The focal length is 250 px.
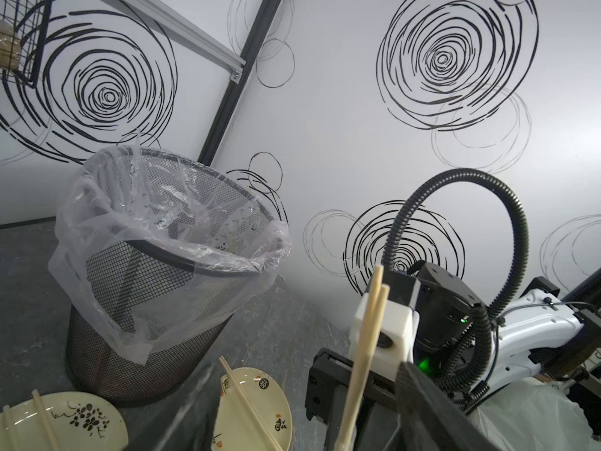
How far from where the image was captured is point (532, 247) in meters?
0.59

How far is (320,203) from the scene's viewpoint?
0.75m

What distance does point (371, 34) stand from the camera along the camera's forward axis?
624 millimetres

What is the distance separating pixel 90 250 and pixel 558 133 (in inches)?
32.89

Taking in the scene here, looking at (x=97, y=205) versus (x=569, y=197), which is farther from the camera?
(x=569, y=197)

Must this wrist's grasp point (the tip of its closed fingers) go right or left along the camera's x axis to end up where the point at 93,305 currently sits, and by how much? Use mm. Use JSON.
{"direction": "left", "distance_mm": 196}

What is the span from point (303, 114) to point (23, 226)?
64.1cm

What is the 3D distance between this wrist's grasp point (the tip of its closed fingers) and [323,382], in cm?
11.8

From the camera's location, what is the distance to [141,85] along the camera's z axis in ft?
1.80

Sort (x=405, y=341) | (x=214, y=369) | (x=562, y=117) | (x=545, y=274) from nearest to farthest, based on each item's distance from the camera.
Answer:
(x=214, y=369), (x=405, y=341), (x=562, y=117), (x=545, y=274)

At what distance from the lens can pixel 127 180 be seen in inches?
12.55

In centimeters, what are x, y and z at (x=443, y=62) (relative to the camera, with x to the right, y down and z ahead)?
(33.8, -35.8, 58.6)

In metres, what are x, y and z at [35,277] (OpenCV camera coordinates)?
(-0.427, 0.078, 0.416)

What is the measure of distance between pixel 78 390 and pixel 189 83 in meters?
0.61

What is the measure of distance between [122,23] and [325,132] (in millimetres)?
466

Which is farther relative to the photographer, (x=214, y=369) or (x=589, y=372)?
(x=589, y=372)

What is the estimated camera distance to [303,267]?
31.75 inches

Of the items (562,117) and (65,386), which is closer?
(65,386)

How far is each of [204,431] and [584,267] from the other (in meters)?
0.85

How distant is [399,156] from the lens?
0.65m

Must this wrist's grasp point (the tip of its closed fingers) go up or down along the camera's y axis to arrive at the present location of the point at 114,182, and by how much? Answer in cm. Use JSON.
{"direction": "up", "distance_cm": 9.8}

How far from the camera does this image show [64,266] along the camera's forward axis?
0.24 metres

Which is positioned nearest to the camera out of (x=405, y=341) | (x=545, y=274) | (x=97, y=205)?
(x=405, y=341)

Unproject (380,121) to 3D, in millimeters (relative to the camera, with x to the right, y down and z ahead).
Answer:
(210, -252, 654)

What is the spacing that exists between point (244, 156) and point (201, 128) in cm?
14.1

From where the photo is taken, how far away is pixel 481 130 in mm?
586

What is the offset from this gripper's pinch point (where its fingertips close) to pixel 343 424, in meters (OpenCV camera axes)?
(0.022, 0.053, 0.045)
